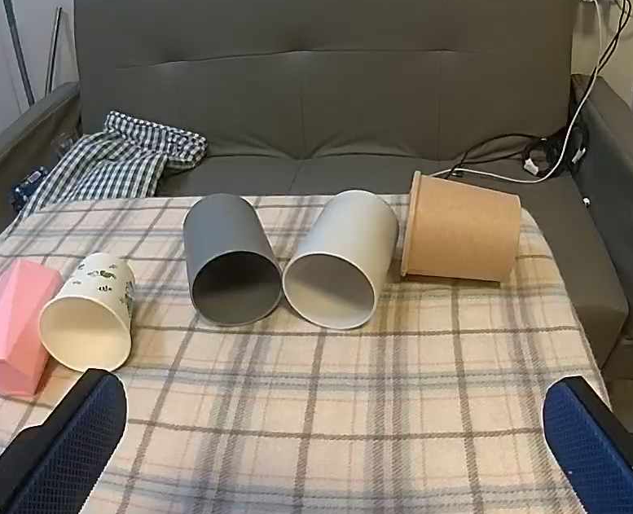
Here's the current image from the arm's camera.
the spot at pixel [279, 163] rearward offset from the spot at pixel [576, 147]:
15.3 centimetres.
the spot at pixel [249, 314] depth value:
39.3 centimetres.
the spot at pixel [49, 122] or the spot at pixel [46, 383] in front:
The spot at pixel [46, 383].
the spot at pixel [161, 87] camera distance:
107.7 centimetres.
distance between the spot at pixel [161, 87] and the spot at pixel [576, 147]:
92.5 centimetres.
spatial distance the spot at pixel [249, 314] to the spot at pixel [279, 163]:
72.3 centimetres.
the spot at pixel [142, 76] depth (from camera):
107.4 centimetres.
